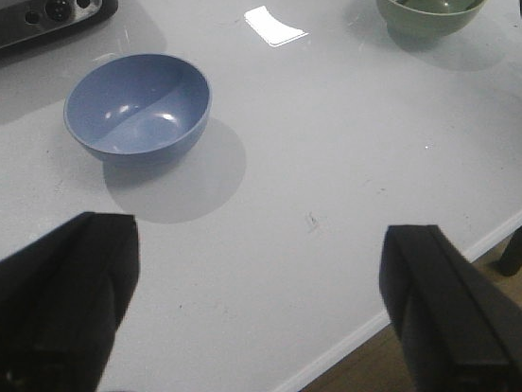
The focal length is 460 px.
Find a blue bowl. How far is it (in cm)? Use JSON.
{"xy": [137, 112], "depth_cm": 49.2}
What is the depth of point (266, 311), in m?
0.364
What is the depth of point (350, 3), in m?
0.641
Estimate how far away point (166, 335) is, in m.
0.353
